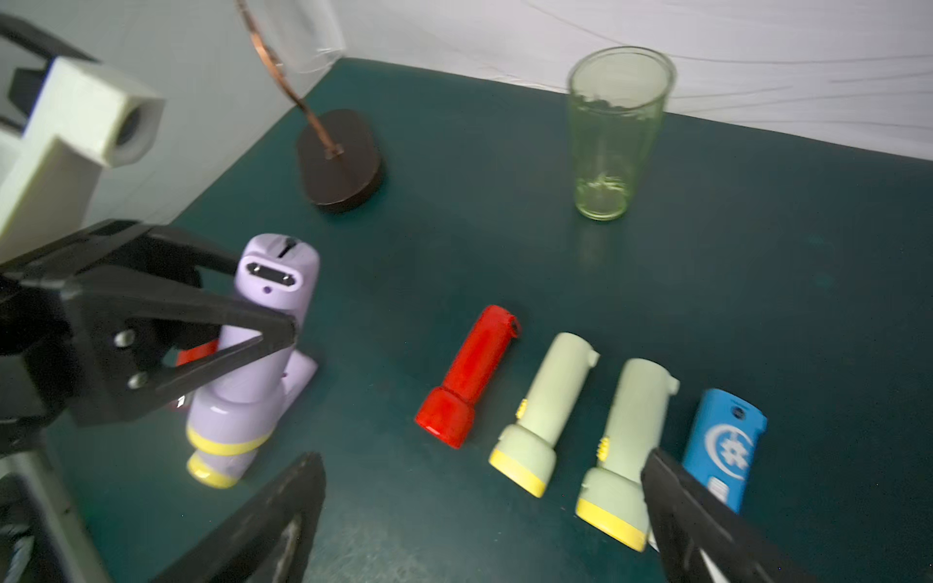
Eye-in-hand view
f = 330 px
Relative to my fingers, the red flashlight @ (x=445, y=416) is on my left.
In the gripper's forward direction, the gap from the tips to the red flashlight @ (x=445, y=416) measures 13.5 centimeters.
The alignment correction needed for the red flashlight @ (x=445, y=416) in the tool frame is 2.7 centimeters to the left and 12.4 centimeters down.
